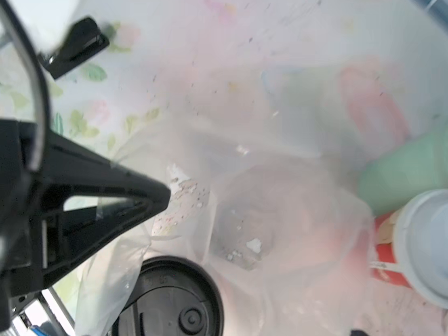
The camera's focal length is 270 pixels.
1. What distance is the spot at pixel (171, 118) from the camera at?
The spot at pixel (171, 118) sits about 43.1 centimeters away.
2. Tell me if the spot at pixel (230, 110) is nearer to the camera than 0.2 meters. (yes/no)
No.
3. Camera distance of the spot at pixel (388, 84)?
The depth is 46.6 centimeters.
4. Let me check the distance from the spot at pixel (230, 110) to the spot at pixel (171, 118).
Roughly 9.3 centimeters.
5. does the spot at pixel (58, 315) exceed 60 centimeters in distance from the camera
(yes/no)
No.
